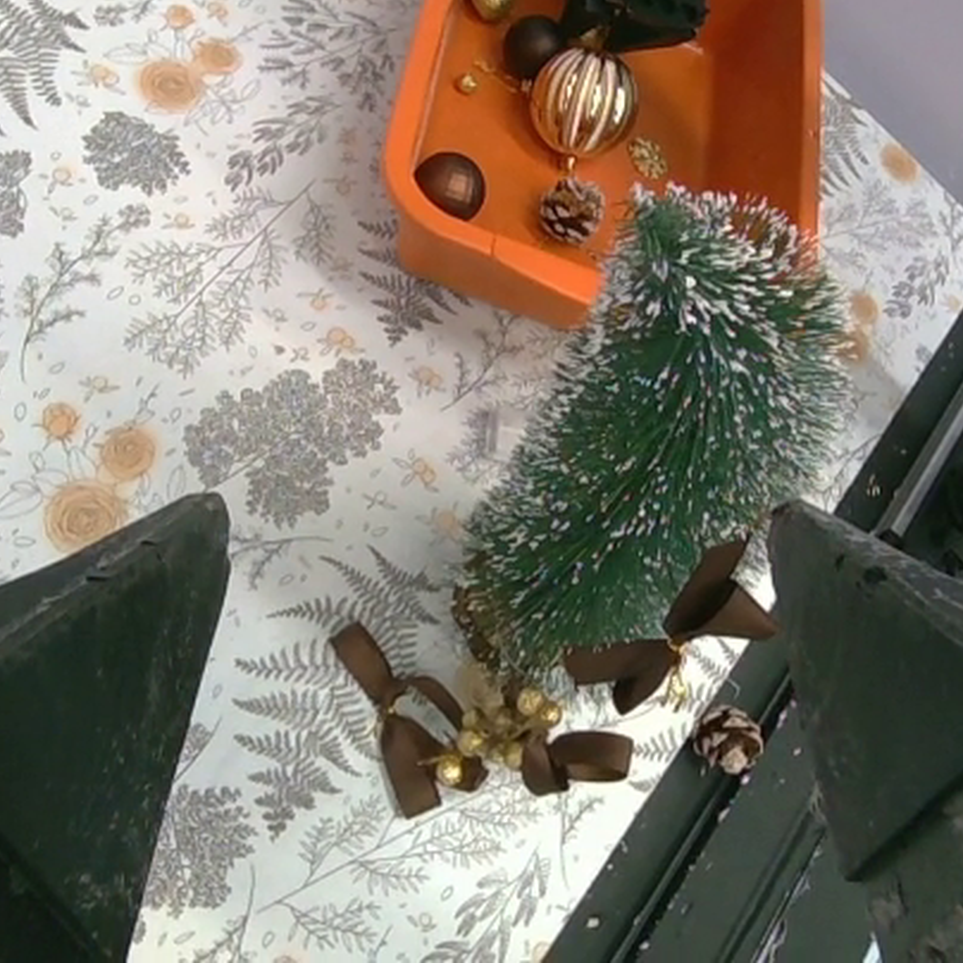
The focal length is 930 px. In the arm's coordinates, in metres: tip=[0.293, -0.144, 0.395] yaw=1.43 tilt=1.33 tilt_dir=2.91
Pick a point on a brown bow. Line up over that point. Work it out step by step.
Brown bow: at (709, 606)
Spot straight below the gripper: (242, 736)
Gap right in the picture ≈ 0.123 m
Gap up in the picture ≈ 0.024 m
Picture right, in the arm's axes = (cos(yaw), sin(yaw)) = (cos(1.43), sin(1.43)) = (0.140, 0.990)
Picture up, in the arm's axes = (-sin(yaw), cos(yaw)) = (-0.990, 0.140)
Move = gap right · picture right + gap up · picture up = 0.123 · (0.140, 0.990) + 0.024 · (-0.990, 0.140) = (-0.007, 0.125) m
Target = tip + move = (0.293, -0.144) + (-0.007, 0.125) = (0.286, -0.019) m
Length of the move = √((-0.007)² + 0.125²) = 0.125 m
Lined up before the move (within 0.02 m)? 0.125 ≥ 0.02, so no
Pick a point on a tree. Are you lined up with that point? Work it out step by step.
Tree: at (694, 413)
Spot straight below the gripper: (242, 736)
Gap right in the picture ≈ 0.077 m
Gap up in the picture ≈ 0.056 m
Picture right, in the arm's axes = (cos(yaw), sin(yaw)) = (cos(1.43), sin(1.43)) = (0.140, 0.990)
Picture up, in the arm's axes = (-sin(yaw), cos(yaw)) = (-0.990, 0.140)
Move = gap right · picture right + gap up · picture up = 0.077 · (0.140, 0.990) + 0.056 · (-0.990, 0.140) = (-0.045, 0.084) m
Target = tip + move = (0.293, -0.144) + (-0.045, 0.084) = (0.248, -0.060) m
Length of the move = √((-0.045)² + 0.084²) = 0.095 m
Lined up (within 0.02 m)? 0.095 ≥ 0.02, so no
